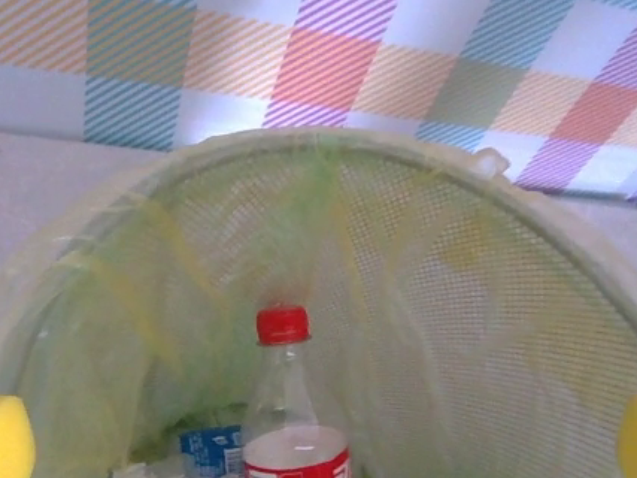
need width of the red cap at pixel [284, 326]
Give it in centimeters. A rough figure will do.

Best guess: 3 cm.

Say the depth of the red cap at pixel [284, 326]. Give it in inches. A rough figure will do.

About 13 in.

